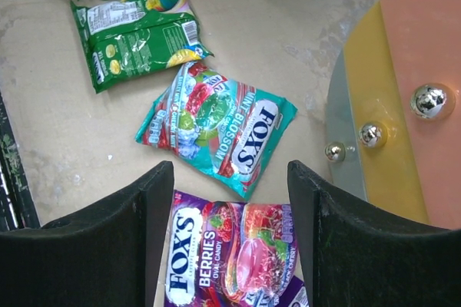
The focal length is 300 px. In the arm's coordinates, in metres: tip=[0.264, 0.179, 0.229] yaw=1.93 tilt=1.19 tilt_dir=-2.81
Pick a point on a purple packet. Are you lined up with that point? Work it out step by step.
Purple packet: pixel (233, 257)
Going straight down, the gripper lands at: (221, 199)
Offset right in the picture ≈ 0.013 m
Offset up in the picture ≈ -0.059 m
Picture right, in the arm's axes = (cos(yaw), sin(yaw)) = (cos(1.93), sin(1.93)) = (-0.352, 0.936)
Picture up, in the arm's axes = (-sin(yaw), cos(yaw)) = (-0.936, -0.352)
Move = offset right × picture right + offset up × picture up = 0.013 × (-0.352, 0.936) + (-0.059) × (-0.936, -0.352) = (0.051, 0.033) m
New position = tip + move = (0.264, 0.179) + (0.051, 0.033) = (0.315, 0.212) m
Distance to move = √(0.051² + 0.033²) = 0.061 m
Lined up (within 0.02 m)? 0.061 ≥ 0.02, so no
